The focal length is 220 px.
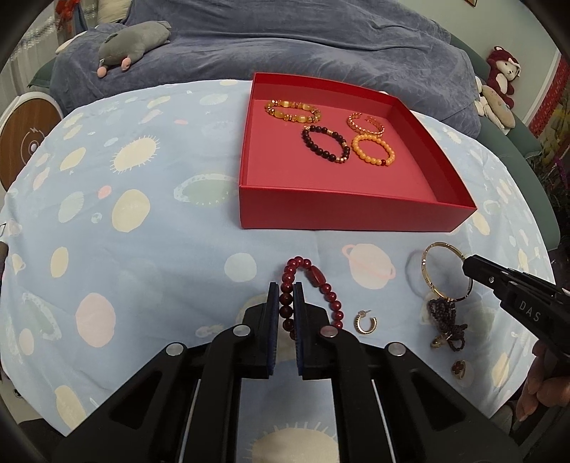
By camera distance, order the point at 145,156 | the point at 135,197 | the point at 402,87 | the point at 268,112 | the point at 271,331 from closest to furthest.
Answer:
the point at 271,331
the point at 135,197
the point at 145,156
the point at 268,112
the point at 402,87

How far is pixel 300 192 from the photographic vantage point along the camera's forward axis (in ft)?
0.461

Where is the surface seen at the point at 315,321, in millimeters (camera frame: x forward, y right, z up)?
(88, 13, -38)

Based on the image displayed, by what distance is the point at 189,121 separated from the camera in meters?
0.248

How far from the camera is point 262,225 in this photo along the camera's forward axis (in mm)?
173

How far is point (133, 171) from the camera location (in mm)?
195

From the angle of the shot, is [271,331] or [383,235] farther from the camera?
[383,235]

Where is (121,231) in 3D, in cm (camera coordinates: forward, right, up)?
(15.8, -14.9, 0.0)

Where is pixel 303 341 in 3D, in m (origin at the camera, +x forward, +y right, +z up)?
(0.074, 0.007, -0.041)

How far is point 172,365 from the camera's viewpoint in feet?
0.176

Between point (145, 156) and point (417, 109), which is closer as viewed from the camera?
point (145, 156)

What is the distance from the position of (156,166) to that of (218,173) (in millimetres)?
76

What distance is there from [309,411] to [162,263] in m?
0.155

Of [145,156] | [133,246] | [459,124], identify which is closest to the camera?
[133,246]

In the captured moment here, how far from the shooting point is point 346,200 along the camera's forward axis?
5.92 inches

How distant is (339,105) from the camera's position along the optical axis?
30.8cm

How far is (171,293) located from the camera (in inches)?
5.57

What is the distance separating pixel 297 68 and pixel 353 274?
2.600 ft

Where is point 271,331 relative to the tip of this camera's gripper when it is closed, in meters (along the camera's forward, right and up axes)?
(-0.051, -0.005, -0.005)

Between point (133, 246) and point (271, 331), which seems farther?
point (133, 246)

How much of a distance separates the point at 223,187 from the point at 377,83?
859 millimetres

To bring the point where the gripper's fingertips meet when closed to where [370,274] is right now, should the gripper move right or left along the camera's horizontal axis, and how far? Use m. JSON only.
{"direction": "right", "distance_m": 0.071}

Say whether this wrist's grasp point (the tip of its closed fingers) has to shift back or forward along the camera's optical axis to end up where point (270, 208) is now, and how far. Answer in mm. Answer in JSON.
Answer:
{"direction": "forward", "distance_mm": 24}

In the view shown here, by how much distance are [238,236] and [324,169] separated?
0.118 meters

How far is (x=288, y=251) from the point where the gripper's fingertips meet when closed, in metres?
0.046

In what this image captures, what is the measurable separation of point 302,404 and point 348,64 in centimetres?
98.6

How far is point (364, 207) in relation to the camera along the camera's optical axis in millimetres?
158
